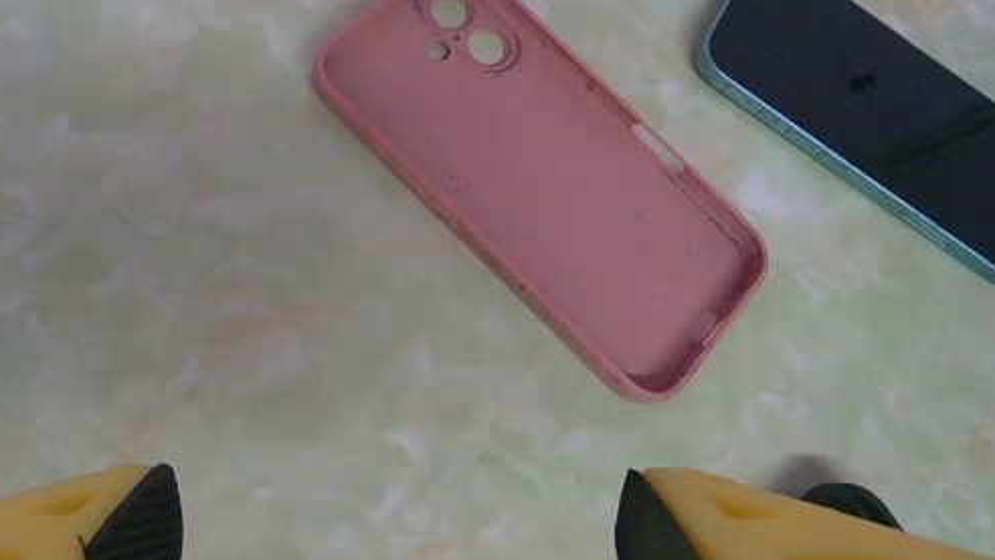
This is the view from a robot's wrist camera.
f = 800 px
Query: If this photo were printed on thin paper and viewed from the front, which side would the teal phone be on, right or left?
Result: right
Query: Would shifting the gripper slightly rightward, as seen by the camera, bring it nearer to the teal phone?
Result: yes
